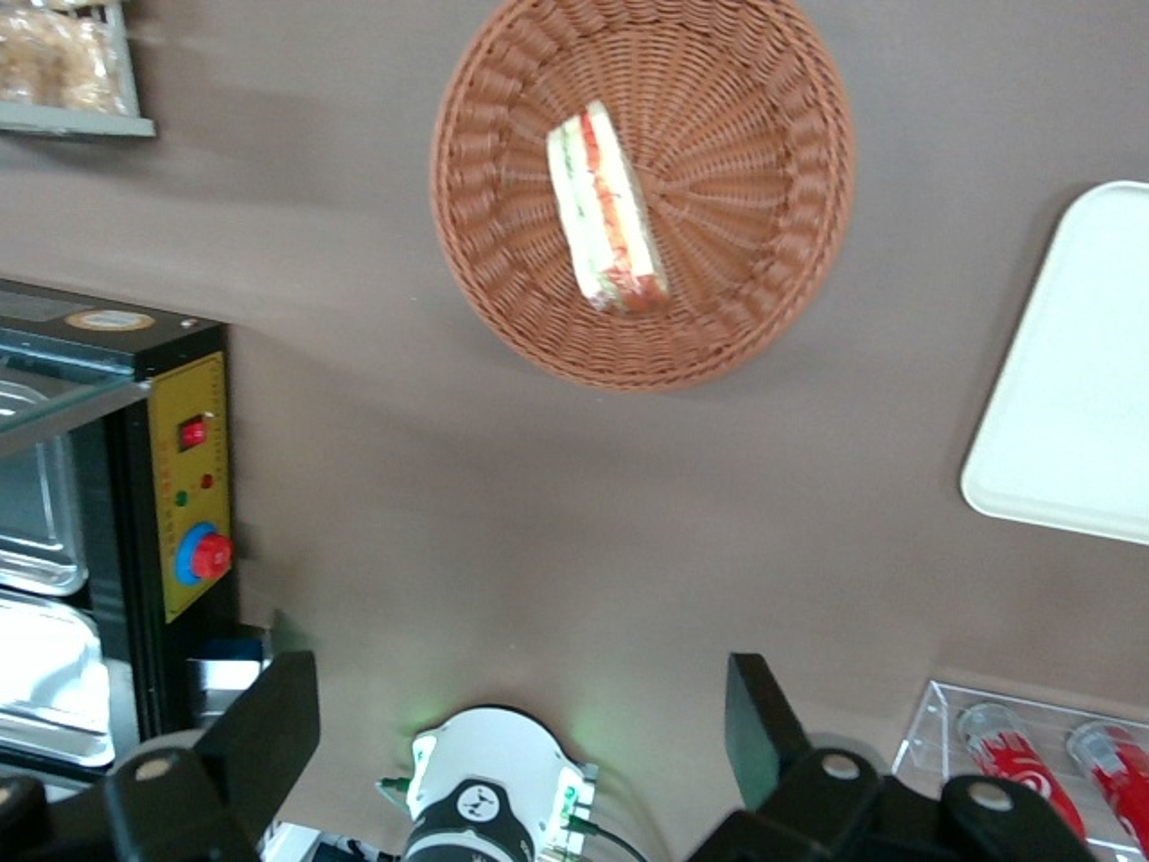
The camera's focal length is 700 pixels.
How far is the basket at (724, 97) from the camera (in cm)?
48.9
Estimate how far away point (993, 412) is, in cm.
55.7
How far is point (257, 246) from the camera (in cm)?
59.0
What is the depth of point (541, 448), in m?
0.624
